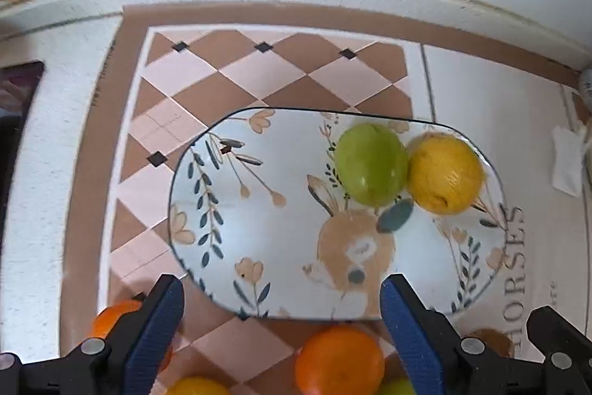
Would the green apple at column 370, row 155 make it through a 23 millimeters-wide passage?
No
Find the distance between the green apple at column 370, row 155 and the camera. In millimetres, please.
222
